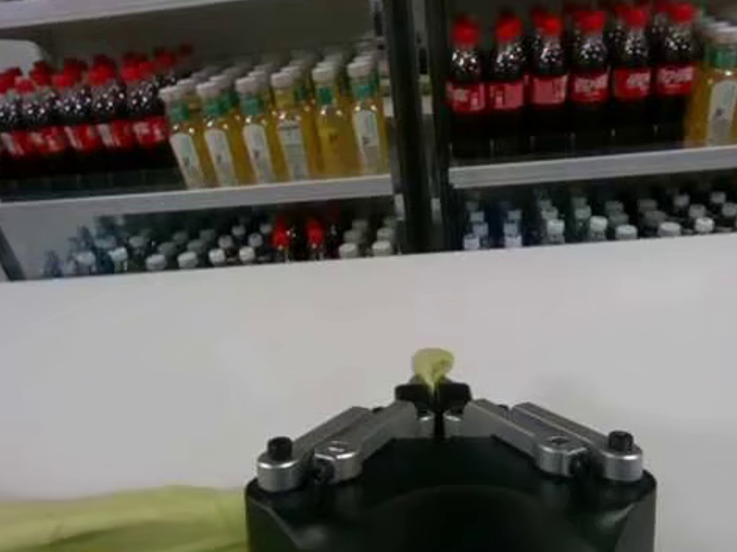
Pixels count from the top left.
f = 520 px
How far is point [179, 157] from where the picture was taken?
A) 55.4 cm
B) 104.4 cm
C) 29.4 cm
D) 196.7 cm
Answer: B)
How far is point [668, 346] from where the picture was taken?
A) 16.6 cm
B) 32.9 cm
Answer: B)
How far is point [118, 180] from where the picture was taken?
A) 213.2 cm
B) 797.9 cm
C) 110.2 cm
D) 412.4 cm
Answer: C)
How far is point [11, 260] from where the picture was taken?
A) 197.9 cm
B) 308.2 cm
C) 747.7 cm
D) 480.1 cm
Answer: A)
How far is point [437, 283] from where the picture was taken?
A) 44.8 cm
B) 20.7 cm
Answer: A)
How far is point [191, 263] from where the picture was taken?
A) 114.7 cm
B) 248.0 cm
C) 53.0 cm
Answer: A)
